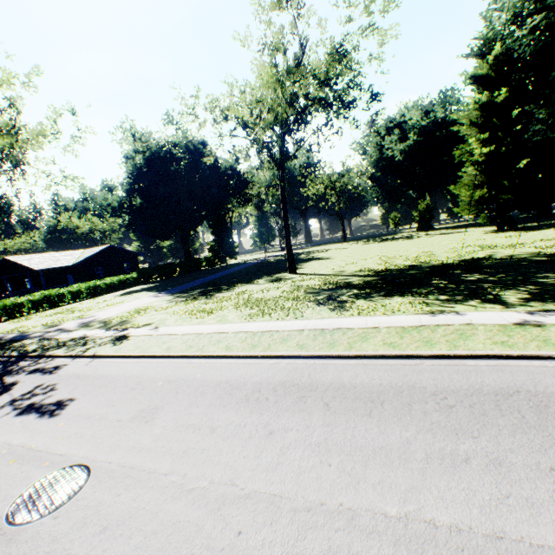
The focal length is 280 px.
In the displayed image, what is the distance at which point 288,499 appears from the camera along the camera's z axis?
3.91m

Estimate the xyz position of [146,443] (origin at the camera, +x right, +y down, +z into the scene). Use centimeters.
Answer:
(-264, 334, 557)

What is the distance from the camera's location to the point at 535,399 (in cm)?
508

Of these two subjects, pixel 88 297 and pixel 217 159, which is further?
pixel 217 159

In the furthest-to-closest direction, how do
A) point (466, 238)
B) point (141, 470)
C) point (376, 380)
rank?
point (466, 238), point (376, 380), point (141, 470)

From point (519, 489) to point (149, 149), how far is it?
46919 millimetres

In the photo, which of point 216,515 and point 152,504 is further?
point 152,504

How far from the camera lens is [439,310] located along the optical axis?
10422 millimetres

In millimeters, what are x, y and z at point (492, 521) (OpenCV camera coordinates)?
(2500, 2844, 3232)

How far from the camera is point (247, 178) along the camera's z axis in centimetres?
5088

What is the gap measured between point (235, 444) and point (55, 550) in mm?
2683

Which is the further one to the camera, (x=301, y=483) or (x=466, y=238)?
(x=466, y=238)

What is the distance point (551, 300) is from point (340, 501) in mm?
10768

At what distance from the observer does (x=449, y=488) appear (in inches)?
145

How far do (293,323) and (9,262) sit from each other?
1712 inches

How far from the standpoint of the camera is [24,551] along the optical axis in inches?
148

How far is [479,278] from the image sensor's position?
14.1 m

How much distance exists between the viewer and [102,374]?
9547 mm

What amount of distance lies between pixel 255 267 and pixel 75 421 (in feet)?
110

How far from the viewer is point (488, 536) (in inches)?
122

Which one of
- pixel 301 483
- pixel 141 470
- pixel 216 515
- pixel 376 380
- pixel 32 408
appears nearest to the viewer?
pixel 216 515

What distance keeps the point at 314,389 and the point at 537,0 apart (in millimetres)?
44791

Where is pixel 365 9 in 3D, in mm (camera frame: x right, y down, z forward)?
(6517, -19808, 20547)
